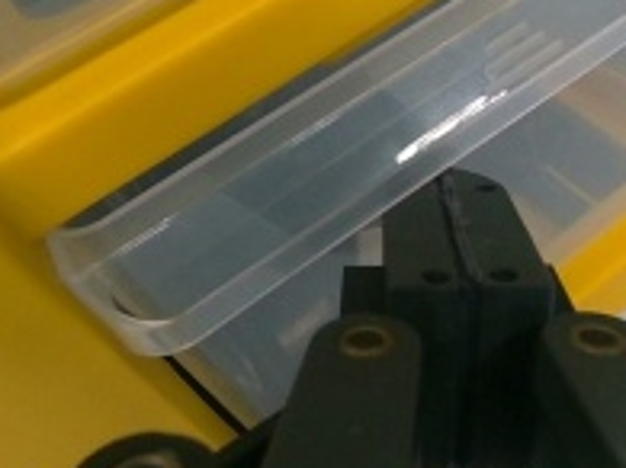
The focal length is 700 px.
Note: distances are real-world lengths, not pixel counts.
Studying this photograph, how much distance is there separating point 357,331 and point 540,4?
53 mm

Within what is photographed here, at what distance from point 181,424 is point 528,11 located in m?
0.069

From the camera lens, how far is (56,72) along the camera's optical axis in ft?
0.236

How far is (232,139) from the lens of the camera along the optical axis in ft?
0.276

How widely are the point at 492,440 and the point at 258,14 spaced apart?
0.054 metres

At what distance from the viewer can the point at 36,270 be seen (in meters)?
0.075

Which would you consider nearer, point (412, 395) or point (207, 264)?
point (412, 395)

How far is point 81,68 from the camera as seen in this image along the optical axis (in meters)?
0.073

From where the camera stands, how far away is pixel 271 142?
0.280 ft

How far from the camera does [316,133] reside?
0.087 meters

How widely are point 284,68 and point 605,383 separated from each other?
0.047 m

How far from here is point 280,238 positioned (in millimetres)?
78

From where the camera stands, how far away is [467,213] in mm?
92

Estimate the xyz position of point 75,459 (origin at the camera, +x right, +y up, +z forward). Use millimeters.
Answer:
(-28, -27, 89)

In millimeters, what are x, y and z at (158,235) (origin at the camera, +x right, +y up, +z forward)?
(-18, 0, 84)

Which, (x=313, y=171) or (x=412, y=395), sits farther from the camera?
(x=313, y=171)

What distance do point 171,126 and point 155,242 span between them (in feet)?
0.050

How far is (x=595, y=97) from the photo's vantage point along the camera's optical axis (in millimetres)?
131

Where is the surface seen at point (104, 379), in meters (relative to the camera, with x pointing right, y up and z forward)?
(-0.024, -0.017, 0.087)

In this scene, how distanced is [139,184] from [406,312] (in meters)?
0.034
